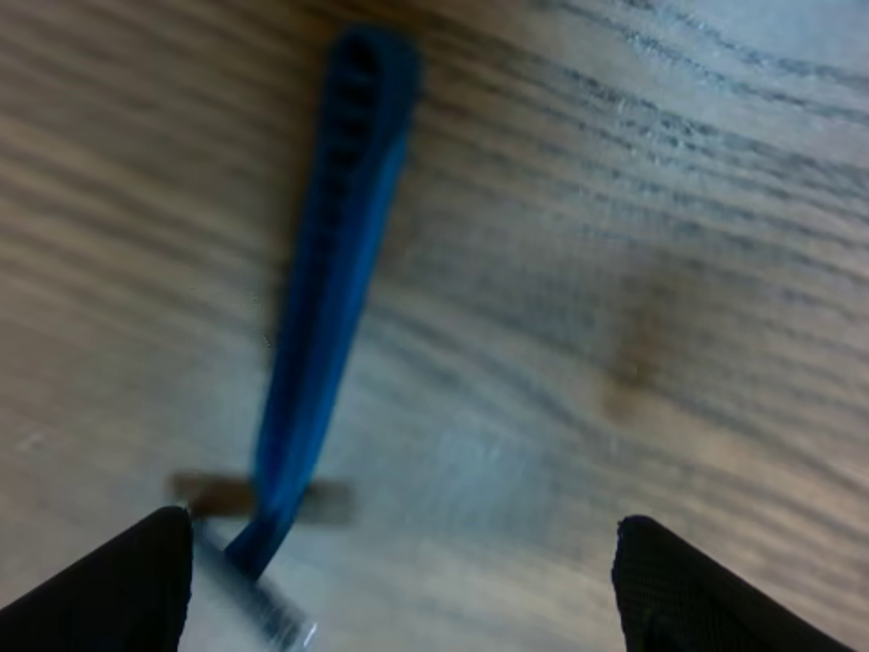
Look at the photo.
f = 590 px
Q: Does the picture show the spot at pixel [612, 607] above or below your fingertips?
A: below
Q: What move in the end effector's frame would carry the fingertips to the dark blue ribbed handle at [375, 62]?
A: 4 mm to the left, then 69 mm up, then 20 mm forward
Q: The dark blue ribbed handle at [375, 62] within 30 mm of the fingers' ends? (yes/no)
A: no
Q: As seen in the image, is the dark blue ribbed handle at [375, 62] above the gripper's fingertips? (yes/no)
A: yes
